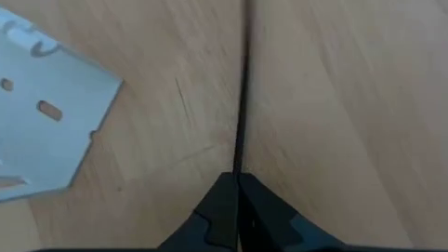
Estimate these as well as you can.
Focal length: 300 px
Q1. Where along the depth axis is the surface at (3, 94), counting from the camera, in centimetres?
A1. ~10.9 cm

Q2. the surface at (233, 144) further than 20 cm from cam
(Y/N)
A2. N

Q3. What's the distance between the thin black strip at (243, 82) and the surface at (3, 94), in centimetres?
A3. ~9.0 cm

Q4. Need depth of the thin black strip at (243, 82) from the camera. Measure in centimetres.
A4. ~10.2 cm

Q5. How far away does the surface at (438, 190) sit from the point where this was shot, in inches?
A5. ~3.8 in

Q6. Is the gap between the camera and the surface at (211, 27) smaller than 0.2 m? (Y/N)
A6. Y

